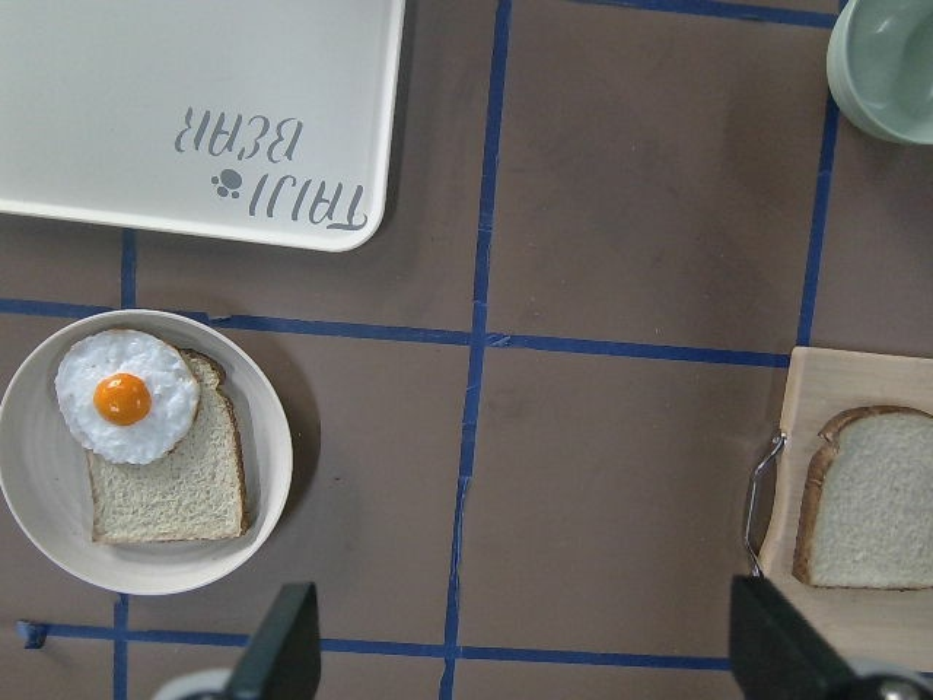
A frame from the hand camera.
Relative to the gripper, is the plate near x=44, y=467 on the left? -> Yes
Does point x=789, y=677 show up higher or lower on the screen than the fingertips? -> Point x=789, y=677 is lower in the photo.
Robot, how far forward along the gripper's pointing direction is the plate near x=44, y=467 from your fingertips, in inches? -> 12 in or so.
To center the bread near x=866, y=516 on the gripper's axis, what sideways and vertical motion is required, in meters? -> The gripper should go 0.27 m right and 0.09 m down.
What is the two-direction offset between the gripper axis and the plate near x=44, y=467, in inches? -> The in-plane displacement from the gripper axis to the plate near x=44, y=467 amounts to 12 in left and 2 in down.
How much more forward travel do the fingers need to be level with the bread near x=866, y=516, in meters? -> Roughly 0.32 m ahead of the tips.
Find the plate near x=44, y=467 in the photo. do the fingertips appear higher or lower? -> In the photo, the fingertips appear lower than the plate near x=44, y=467.
